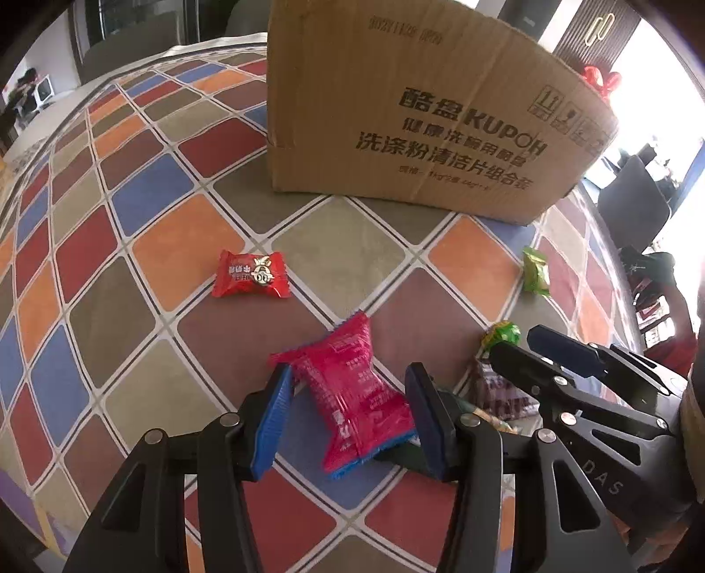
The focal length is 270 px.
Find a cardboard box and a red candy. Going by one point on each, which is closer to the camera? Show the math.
Cardboard box: at (427, 102), depth ≈ 10.7 cm
Red candy: at (241, 273), depth ≈ 13.8 cm
Comparison: 10.7 < 13.8
Closer to the camera: cardboard box
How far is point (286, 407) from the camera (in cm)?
10.2
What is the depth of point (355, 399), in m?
0.110
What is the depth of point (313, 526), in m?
0.107
